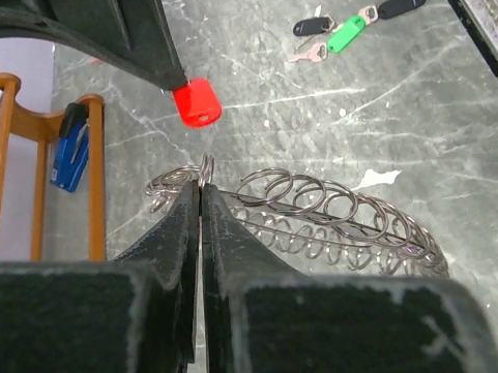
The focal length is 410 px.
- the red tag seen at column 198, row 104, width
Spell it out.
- twenty-one millimetres
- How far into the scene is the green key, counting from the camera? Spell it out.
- four hundred fifty-three millimetres
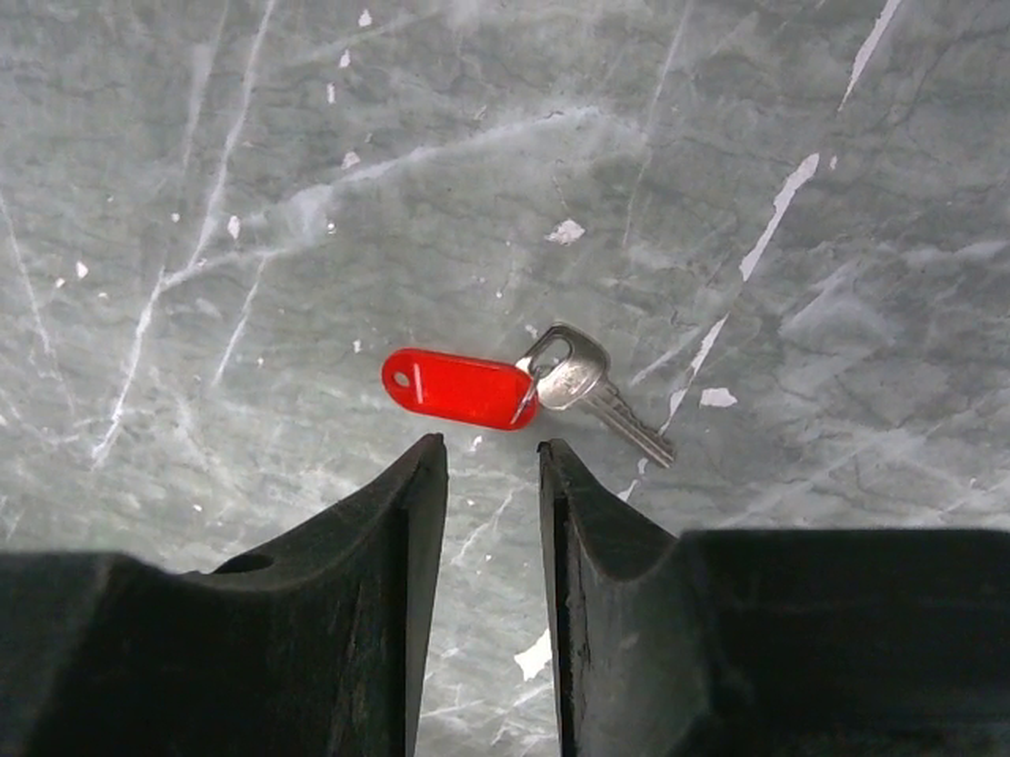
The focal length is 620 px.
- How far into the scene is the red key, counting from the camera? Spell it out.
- one hundred eighty-four millimetres
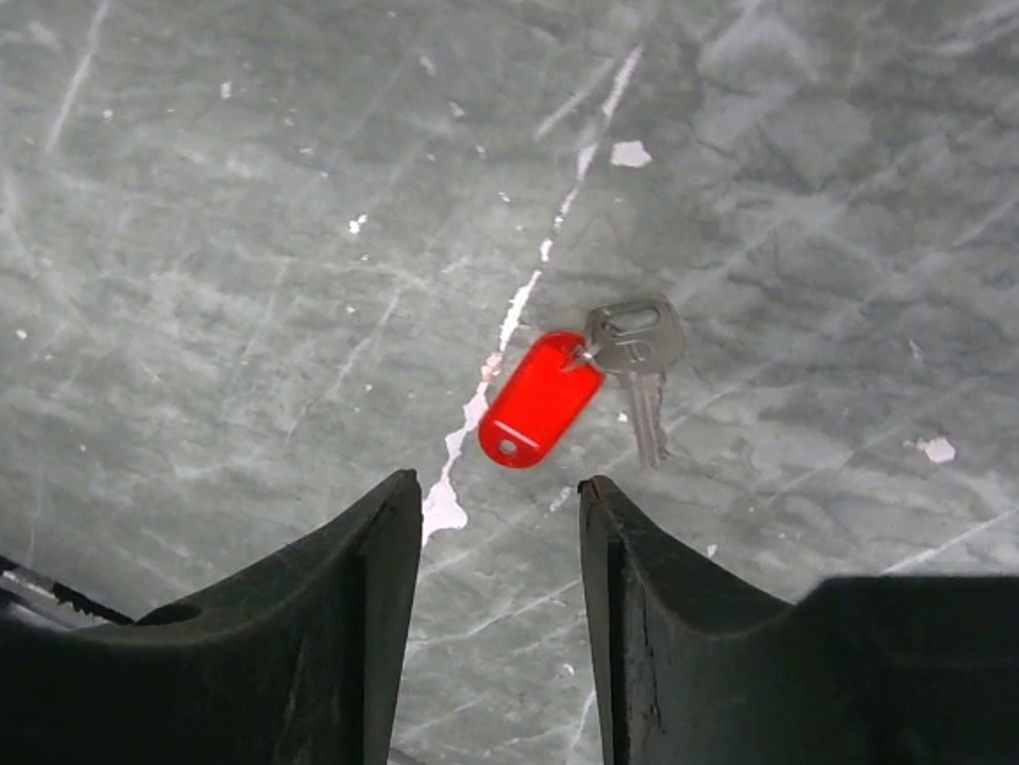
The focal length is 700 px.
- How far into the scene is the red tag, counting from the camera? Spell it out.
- one hundred ninety-five millimetres
